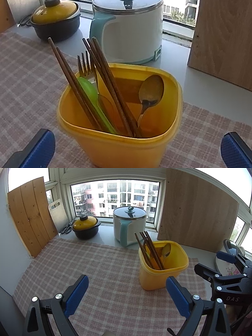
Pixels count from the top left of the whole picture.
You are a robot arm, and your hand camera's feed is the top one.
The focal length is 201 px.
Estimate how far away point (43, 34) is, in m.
0.563
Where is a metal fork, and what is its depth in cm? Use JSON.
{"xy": [87, 67], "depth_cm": 27.6}
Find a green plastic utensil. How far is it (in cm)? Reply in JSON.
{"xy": [95, 103], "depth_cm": 26.9}
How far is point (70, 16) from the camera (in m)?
0.555
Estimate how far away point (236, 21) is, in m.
0.374
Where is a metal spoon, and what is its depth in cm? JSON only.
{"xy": [151, 93], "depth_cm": 28.4}
